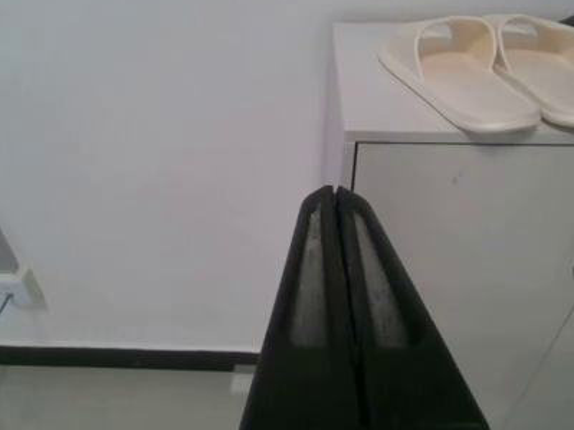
From the camera, how far is the surface at (x=522, y=112) in inches? A rough figure will do. Number only. 11
What's the distance from my viewpoint to the surface at (x=239, y=63) in inches? A rough figure will do. Number only. 20
Report the depth value at the surface at (x=443, y=190). Give it in inches. A rough figure will do. Number only. 13
How much distance separates the camera from the surface at (x=284, y=79) in inches? A rough figure will do. Number only. 20
Estimate the distance from the camera to the surface at (x=544, y=166). Give it in inches. A rough figure will do. Number only. 12
